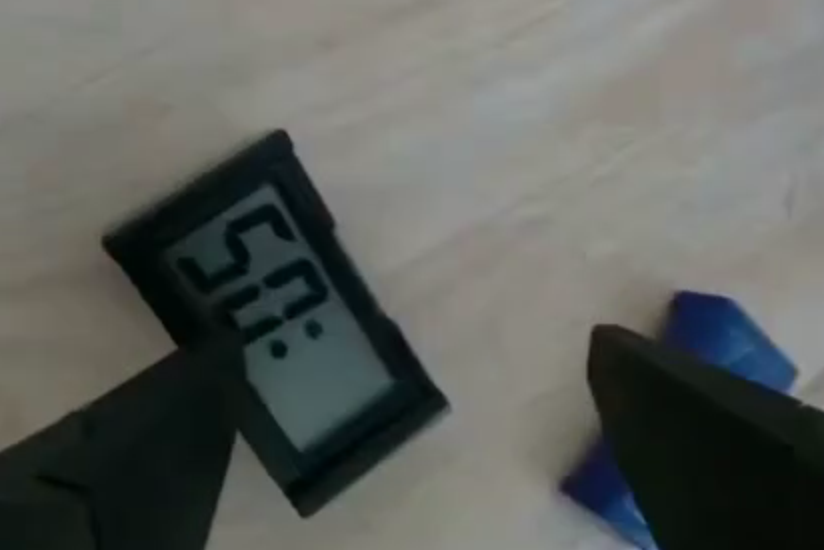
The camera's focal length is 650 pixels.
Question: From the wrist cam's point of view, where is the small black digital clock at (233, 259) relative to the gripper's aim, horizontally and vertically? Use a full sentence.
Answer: The lateral and vertical move bringing the gripper in line with the small black digital clock is 3.0 centimeters to the left and 1.5 centimeters up.

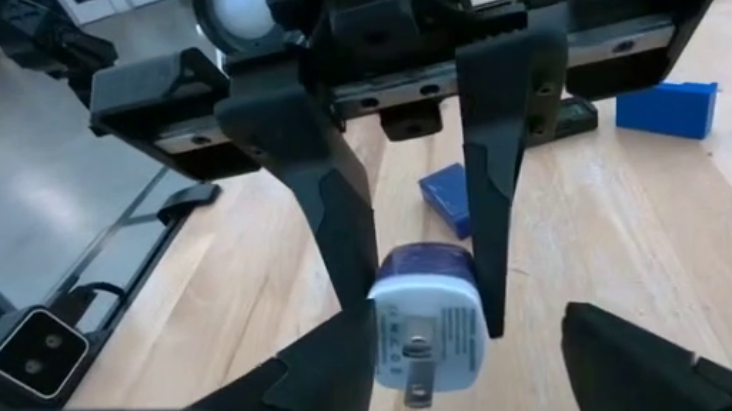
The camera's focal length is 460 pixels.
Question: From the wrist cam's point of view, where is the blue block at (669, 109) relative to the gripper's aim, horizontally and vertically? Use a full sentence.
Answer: The lateral and vertical move bringing the gripper in line with the blue block at (669, 109) is 16.0 centimeters to the right and 2.8 centimeters up.

